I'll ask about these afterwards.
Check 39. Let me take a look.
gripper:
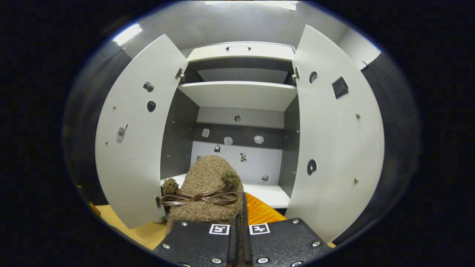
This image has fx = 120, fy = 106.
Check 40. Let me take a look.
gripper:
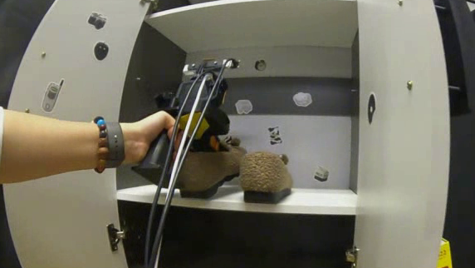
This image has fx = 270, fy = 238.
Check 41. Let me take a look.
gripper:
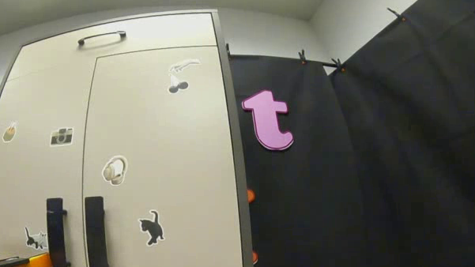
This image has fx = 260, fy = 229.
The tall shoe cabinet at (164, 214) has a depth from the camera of 35.0 cm.
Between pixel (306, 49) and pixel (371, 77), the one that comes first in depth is pixel (371, 77).
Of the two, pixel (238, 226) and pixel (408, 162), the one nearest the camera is pixel (238, 226).
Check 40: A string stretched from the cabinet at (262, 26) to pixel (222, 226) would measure 61.6 cm.
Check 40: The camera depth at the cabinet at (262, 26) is 63.5 cm.
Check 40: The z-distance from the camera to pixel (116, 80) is 51.3 cm.
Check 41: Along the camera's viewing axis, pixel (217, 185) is 38.2 cm out.
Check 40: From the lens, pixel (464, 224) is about 61.9 cm away.
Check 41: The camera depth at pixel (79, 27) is 52.6 cm.
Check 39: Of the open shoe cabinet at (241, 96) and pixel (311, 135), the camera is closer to pixel (311, 135).
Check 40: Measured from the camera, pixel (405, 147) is 18.9 cm away.
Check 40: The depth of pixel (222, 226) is 70.2 cm.
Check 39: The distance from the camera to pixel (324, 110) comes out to 19.9 cm.
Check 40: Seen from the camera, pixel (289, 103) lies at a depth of 72.6 cm.
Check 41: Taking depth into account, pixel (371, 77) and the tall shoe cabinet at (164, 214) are 105.7 cm apart.
